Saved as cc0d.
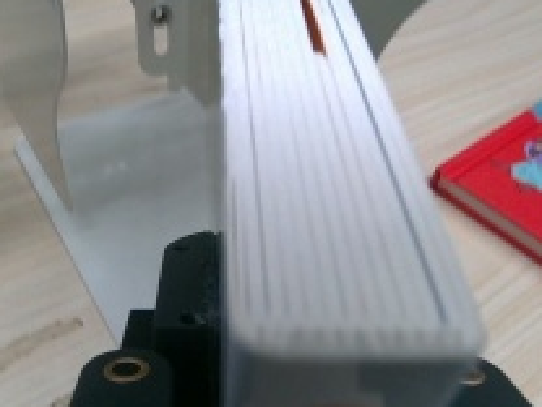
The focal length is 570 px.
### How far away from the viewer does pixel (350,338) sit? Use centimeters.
approx. 4 centimetres

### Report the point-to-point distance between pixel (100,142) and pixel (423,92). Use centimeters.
approx. 16 centimetres

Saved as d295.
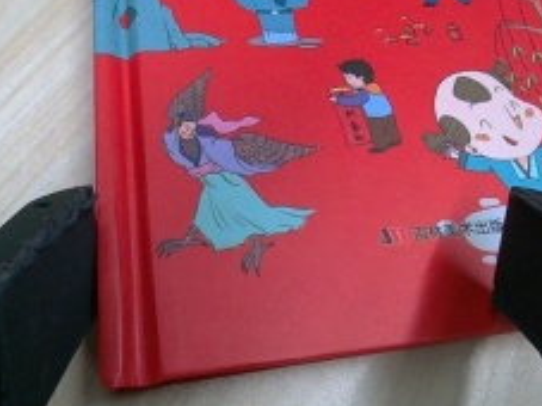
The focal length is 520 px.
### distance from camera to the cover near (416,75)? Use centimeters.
approx. 12 centimetres

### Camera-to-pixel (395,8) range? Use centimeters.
approx. 13 centimetres

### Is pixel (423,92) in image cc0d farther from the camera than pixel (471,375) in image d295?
yes

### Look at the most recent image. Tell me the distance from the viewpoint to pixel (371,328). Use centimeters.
approx. 9 centimetres

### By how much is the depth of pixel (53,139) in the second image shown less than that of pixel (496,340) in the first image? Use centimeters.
8 centimetres

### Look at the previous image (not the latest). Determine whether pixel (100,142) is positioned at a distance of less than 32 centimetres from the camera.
yes

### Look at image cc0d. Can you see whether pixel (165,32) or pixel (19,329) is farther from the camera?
pixel (165,32)

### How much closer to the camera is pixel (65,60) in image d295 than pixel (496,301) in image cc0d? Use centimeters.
8 centimetres

